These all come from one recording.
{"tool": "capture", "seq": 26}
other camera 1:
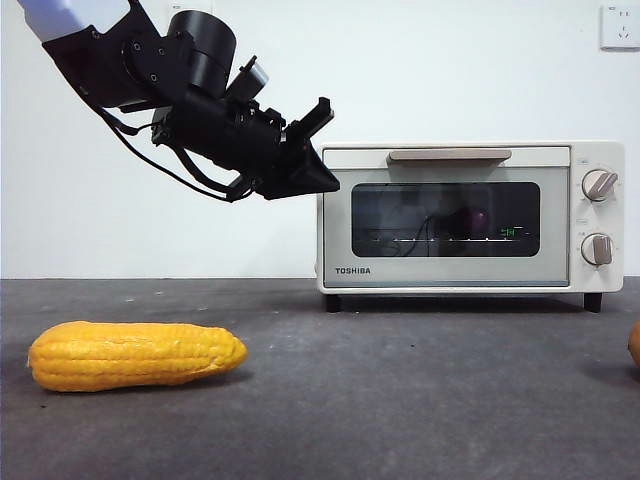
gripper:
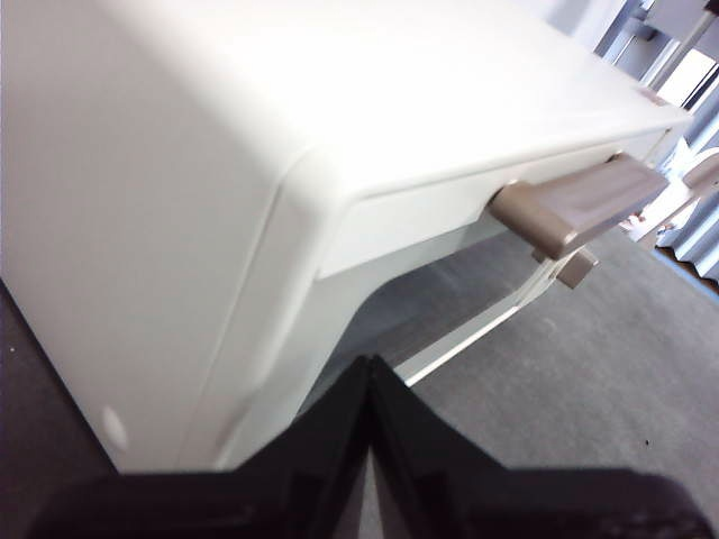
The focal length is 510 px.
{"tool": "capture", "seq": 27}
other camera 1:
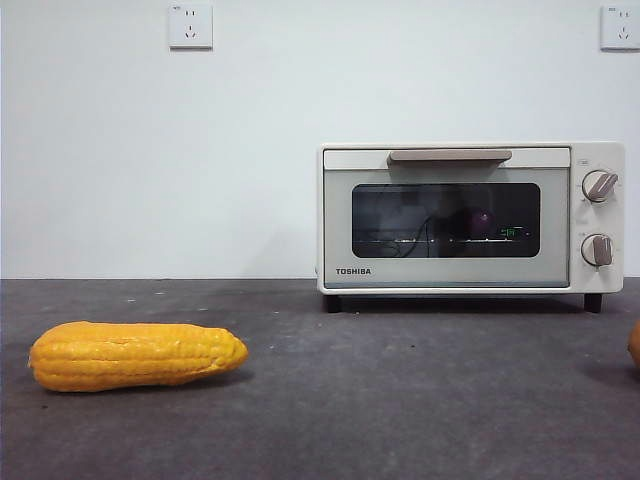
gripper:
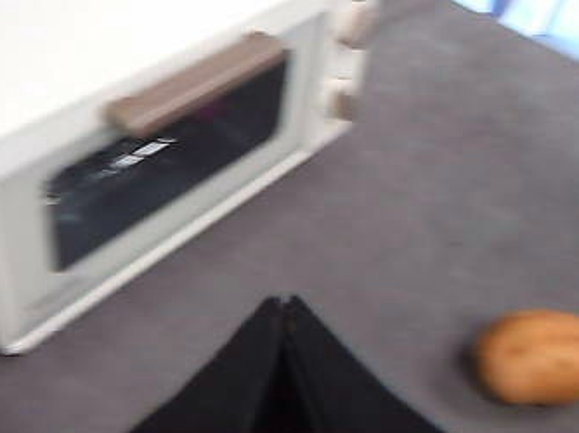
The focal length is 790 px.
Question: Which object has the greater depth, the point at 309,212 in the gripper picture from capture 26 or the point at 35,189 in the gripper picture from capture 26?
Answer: The point at 35,189 in the gripper picture from capture 26

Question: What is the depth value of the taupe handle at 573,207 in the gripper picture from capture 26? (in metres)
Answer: About 0.169m

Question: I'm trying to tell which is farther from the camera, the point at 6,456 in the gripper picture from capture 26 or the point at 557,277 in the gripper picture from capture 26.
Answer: The point at 557,277 in the gripper picture from capture 26

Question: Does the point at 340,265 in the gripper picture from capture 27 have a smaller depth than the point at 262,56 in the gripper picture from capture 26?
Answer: No

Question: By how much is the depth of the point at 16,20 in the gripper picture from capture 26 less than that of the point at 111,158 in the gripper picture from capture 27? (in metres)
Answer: 0.309m

